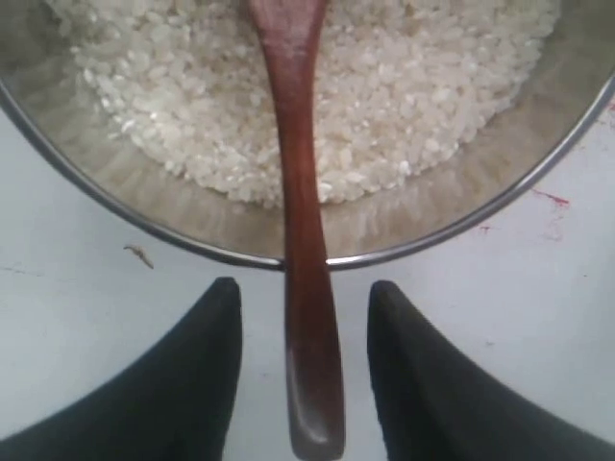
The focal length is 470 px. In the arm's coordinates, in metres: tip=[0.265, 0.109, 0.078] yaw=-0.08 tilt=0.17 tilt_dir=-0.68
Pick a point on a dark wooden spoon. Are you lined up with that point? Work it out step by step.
Dark wooden spoon: at (300, 173)
Where the gripper would land: (304, 334)
Error right in the picture ≈ -0.001 m
Error up in the picture ≈ 0.041 m
Picture right, in the arm's axes = (cos(yaw), sin(yaw)) = (cos(-0.08), sin(-0.08)) = (0.997, -0.080)
Picture up, in the arm's axes = (-sin(yaw), cos(yaw)) = (0.080, 0.997)
Move = error right × picture right + error up × picture up = -0.001 × (0.997, -0.080) + 0.041 × (0.080, 0.997) = (0.002, 0.041) m
Target = tip + move = (0.265, 0.109) + (0.002, 0.041) = (0.267, 0.150) m
Length of the move = √(0.002² + 0.041²) = 0.041 m
Lined up (within 0.02 m)? 0.041 ≥ 0.02, so no
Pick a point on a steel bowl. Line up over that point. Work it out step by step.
Steel bowl: at (87, 187)
Where the gripper would land: (304, 334)
Error right in the picture ≈ -0.048 m
Error up in the picture ≈ 0.037 m
Picture right, in the arm's axes = (cos(yaw), sin(yaw)) = (cos(-0.08), sin(-0.08)) = (0.997, -0.080)
Picture up, in the arm's axes = (-sin(yaw), cos(yaw)) = (0.080, 0.997)
Move = error right × picture right + error up × picture up = -0.048 × (0.997, -0.080) + 0.037 × (0.080, 0.997) = (-0.045, 0.041) m
Target = tip + move = (0.265, 0.109) + (-0.045, 0.041) = (0.220, 0.150) m
Length of the move = √((-0.045)² + 0.041²) = 0.061 m
Lined up before moving (within 0.02 m)? 0.061 ≥ 0.02, so no
